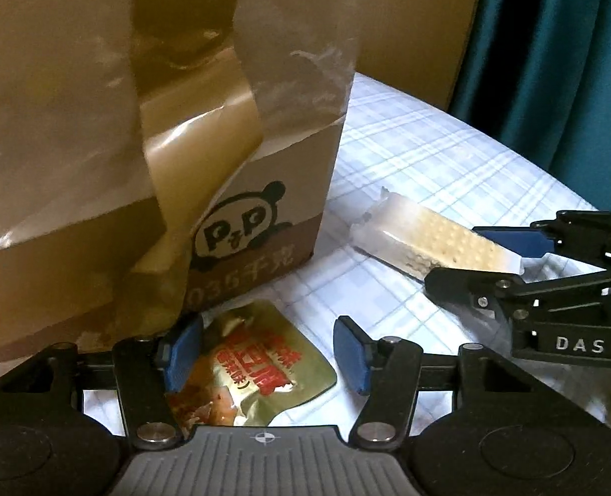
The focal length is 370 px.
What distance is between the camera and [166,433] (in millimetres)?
59

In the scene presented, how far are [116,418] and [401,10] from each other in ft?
2.029

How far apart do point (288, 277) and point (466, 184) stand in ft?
0.628

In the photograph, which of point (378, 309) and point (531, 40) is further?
point (531, 40)

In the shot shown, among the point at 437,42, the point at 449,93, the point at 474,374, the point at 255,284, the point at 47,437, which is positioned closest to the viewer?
the point at 47,437

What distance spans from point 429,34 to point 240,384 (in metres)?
0.598

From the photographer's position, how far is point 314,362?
161 mm

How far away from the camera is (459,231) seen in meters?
0.215

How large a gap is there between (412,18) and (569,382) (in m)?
0.553

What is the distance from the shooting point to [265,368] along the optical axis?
0.156m

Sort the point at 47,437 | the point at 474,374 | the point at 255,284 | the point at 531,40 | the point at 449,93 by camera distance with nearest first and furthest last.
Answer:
1. the point at 47,437
2. the point at 474,374
3. the point at 255,284
4. the point at 531,40
5. the point at 449,93

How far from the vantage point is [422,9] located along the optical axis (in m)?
0.489

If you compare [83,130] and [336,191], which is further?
[336,191]

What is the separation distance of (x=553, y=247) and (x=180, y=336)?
227 mm

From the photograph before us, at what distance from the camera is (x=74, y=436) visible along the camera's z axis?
0.170 ft

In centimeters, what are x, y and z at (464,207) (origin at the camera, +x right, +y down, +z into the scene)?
(12.4, -3.0, 27.0)

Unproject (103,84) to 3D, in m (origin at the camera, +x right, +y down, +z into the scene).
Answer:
(-0.041, -0.034, 0.063)

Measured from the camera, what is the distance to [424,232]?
212mm

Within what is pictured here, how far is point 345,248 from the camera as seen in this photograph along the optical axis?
21.9 centimetres

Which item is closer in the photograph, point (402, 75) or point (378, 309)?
point (378, 309)

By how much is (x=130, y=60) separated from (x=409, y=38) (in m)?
0.588

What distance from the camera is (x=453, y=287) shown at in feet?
0.605

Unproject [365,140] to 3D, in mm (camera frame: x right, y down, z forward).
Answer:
(54, -95, 320)
